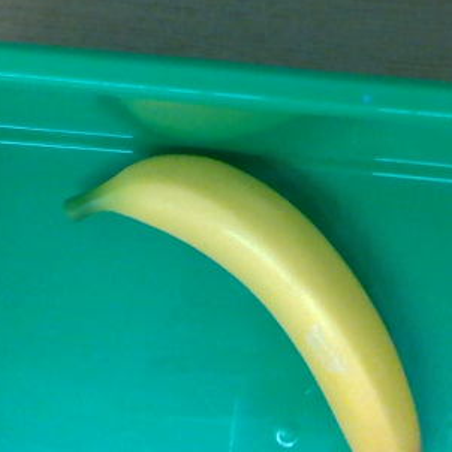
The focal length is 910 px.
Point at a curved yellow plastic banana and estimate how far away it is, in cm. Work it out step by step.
Pixel: (195, 198)
Opposite edges: (128, 167), (412, 402)
Size in the image = √((412 − 128)² + (402 − 167)²) = 369 px
True size ≈ 15.0 cm
Depth = focal length × true size / size in the image = 910 × 15.0 / 369 = 37.0 cm
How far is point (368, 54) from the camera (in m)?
0.408
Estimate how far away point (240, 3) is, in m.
0.409
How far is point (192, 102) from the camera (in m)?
0.280
